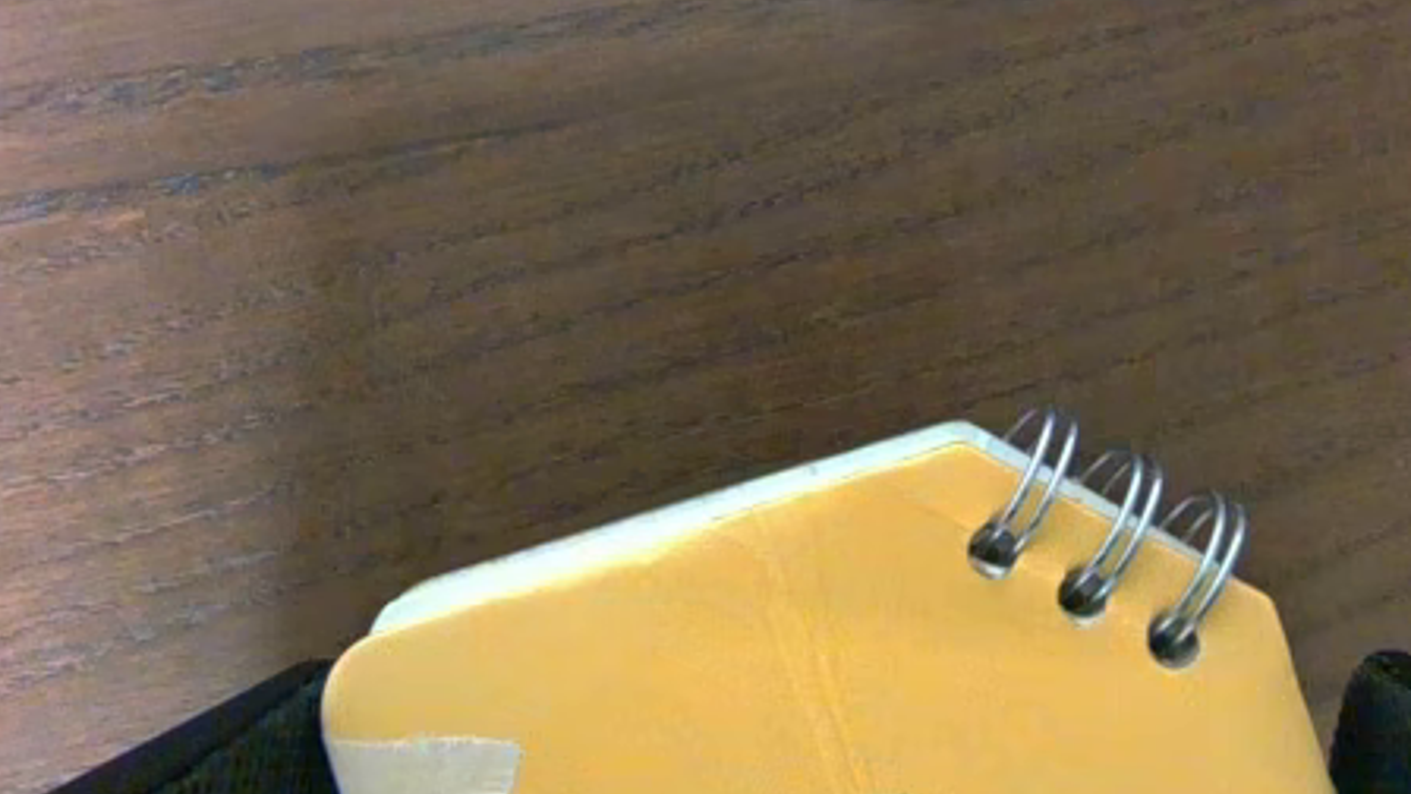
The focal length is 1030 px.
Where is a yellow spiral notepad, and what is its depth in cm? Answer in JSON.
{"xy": [722, 716], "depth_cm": 7.9}
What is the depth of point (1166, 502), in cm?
10.3
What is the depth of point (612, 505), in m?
0.100
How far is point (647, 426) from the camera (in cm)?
10.0
